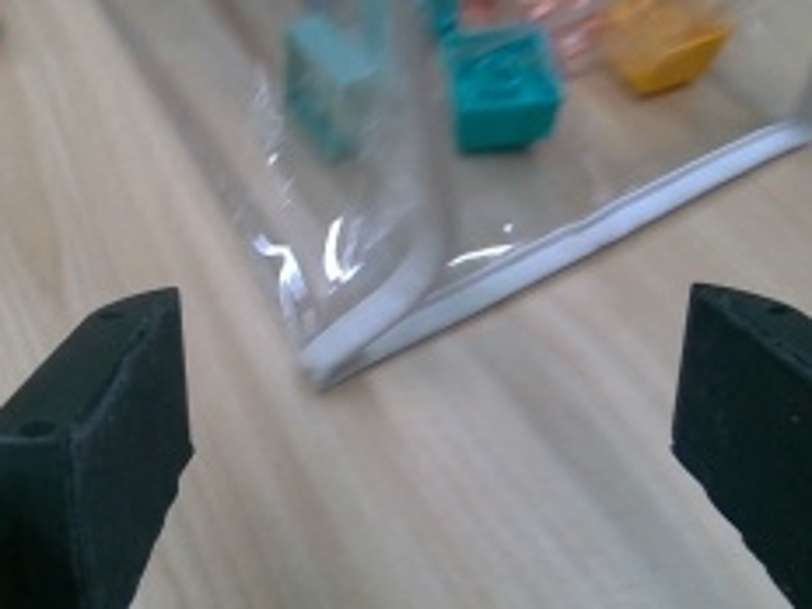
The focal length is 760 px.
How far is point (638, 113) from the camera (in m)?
0.27
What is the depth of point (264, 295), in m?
0.21
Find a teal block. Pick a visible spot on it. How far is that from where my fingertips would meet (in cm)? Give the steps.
Where the fingertips would meet: at (426, 338), depth: about 11.2 cm
Teal block: at (498, 61), depth: about 23.9 cm
Forward = object depth - fingertip depth = 23.9 - 11.2 = 12.7 cm
Right of the fingertips: about 3.3 cm
Down from the fingertips: about -7.8 cm
Straight-line distance = sqrt(forward^2 + right^2 + down^2) = sqrt(12.7^2 + 3.3^2 + (-7.8)^2) = 15.3 cm
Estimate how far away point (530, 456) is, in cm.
19.1
